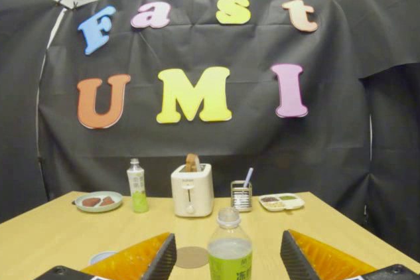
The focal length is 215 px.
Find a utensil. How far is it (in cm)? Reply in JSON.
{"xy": [240, 195], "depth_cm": 70.7}
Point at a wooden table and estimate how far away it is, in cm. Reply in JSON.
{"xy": [66, 229], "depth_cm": 43.3}
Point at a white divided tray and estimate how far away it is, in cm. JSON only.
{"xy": [281, 201], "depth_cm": 71.7}
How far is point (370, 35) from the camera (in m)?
0.77
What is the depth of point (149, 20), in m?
0.90
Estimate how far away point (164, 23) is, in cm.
90.7
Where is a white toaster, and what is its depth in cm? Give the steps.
Position in the image: (192, 190)
Edge pixels: (172, 191), (213, 190)
Apparent span = √((213 − 172)² + (191 − 190)²) = 41 px
Actual span ≈ 12.8 cm
Depth = focal length × actual span / apparent span = 215 × 12.8 / 41 = 67.1 cm
